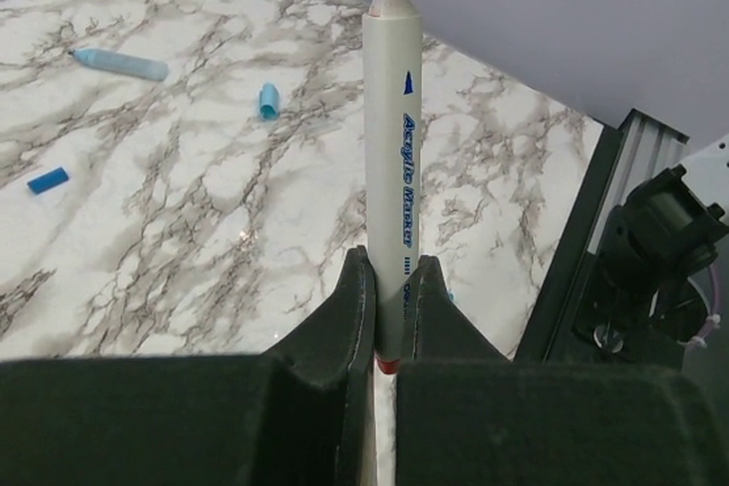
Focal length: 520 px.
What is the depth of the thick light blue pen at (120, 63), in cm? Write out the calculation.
Actual span ≈ 10.6 cm
Edge pixels: (69, 53), (167, 73)
Apparent span = √((167 - 69)² + (73 - 53)²) = 100 px
Depth = focal length × actual span / apparent span = 520 × 10.6 / 100 = 55.1 cm
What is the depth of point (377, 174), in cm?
11.5
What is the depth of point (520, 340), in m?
0.491
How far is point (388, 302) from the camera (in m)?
0.106
